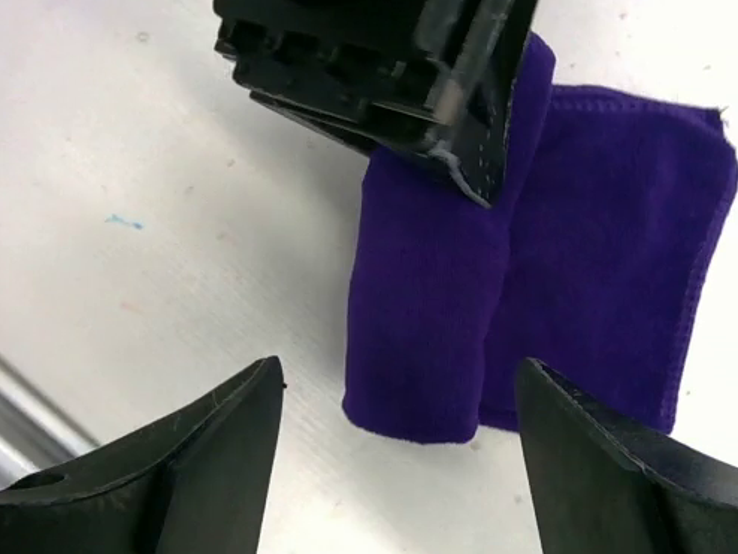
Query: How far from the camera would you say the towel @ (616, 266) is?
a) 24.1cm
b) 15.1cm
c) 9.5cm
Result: a)
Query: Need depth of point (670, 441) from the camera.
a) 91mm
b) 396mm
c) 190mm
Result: a)
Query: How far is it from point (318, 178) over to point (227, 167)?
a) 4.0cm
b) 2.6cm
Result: a)
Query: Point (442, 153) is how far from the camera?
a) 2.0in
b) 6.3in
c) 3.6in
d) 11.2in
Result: b)
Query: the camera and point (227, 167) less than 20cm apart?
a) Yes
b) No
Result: b)
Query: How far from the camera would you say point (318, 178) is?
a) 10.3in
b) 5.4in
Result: a)
